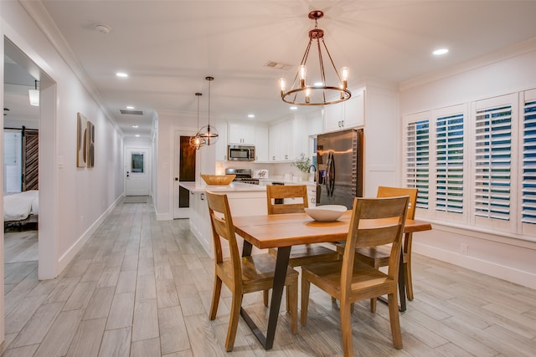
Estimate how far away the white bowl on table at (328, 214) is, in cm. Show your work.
Endpoints: (305, 212), (346, 211)
Physical size ≈ 30.1 cm
Size in the image = sqrt((346 - 305)^2 + (212 - 211)^2) = 41 px
Focal length ≈ 280 px
Distance from the camera = focal length * physical size / size in the image = 280 * 30.1 / 41 = 205.6 cm
